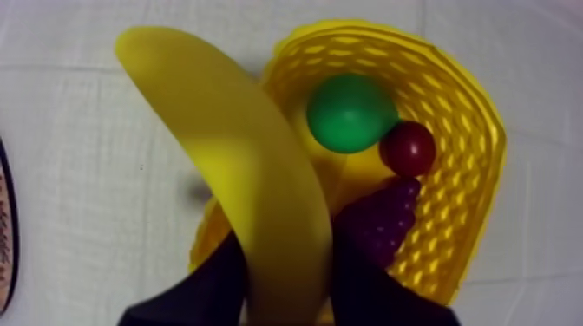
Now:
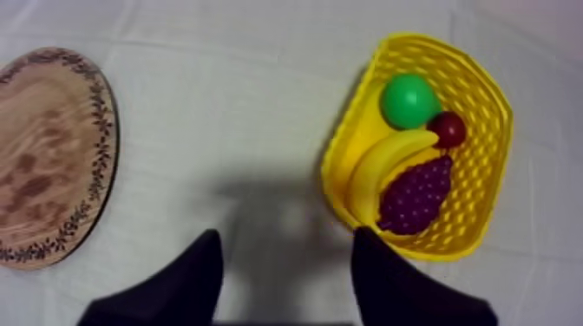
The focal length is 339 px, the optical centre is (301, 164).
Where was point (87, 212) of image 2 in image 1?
[3, 274]
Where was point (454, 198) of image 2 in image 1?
[413, 244]
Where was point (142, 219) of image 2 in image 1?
[53, 278]
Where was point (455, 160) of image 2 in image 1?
[420, 183]
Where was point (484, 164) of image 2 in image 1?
[458, 203]
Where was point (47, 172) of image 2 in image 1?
out of view
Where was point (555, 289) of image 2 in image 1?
[545, 310]
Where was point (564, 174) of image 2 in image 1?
[570, 173]
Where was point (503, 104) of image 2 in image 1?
[492, 118]
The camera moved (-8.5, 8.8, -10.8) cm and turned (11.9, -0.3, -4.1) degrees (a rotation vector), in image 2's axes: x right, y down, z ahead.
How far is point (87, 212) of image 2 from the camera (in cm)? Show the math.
In image 1: (3, 274)
Lens distortion: too large to triangulate
Estimated depth ≈ 32.6 cm
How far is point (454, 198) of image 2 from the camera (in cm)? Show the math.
In image 1: (413, 244)
Lens distortion: too large to triangulate
Estimated depth ≈ 35.6 cm
